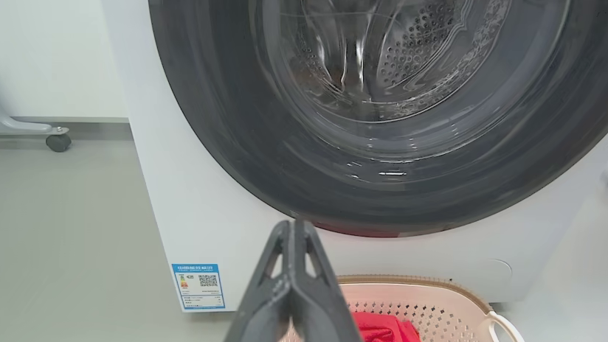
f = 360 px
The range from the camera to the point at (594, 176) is 19.3 inches.
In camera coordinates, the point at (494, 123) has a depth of 16.8 inches.
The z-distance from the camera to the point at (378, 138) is 17.1 inches.
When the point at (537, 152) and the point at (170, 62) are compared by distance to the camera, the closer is the point at (170, 62).
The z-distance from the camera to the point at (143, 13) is 13.2 inches.
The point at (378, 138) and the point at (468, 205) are 5.6 inches apart.
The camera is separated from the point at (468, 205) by 17.7 inches.
